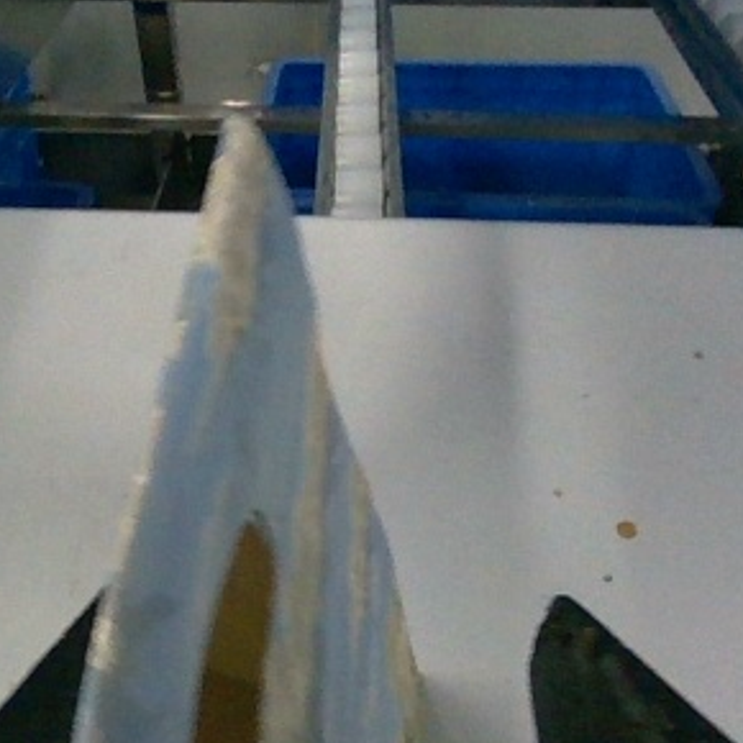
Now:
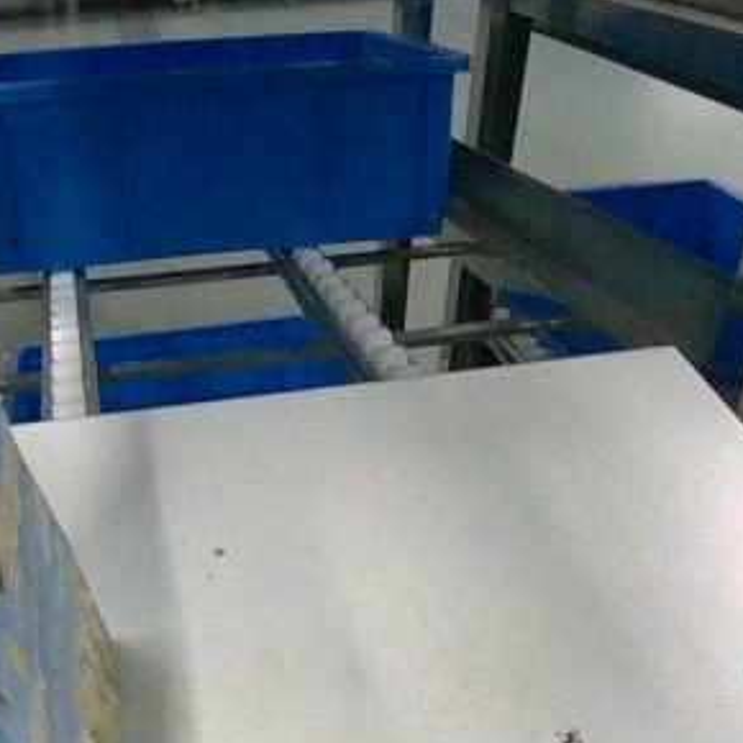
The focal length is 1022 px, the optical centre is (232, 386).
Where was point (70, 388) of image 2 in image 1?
[361, 145]
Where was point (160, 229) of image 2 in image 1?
out of view
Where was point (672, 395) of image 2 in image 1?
out of view
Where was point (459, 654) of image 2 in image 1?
out of view
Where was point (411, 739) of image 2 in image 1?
out of view
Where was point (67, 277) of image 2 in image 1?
out of view
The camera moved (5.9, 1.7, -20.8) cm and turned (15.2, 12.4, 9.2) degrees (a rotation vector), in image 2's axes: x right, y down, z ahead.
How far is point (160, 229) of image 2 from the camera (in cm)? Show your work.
Same point in image 1: out of view, so can't triangulate
Depth by eye ≈ 95.4 cm
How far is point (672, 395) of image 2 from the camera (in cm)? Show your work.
Same point in image 1: out of view, so can't triangulate
Depth by eye ≈ 54.6 cm
